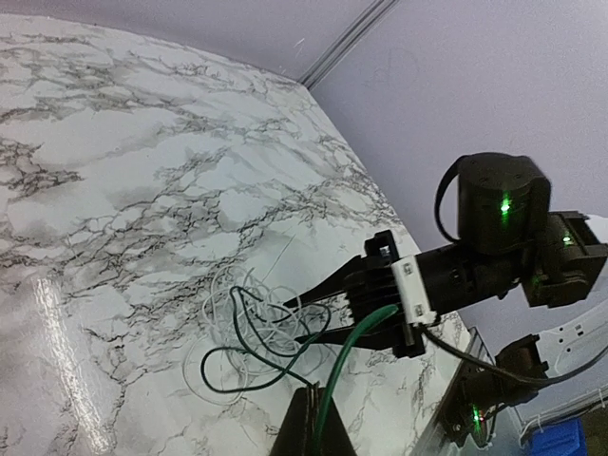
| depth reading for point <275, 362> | 262mm |
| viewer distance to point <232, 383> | 225mm |
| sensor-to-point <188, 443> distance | 175mm |
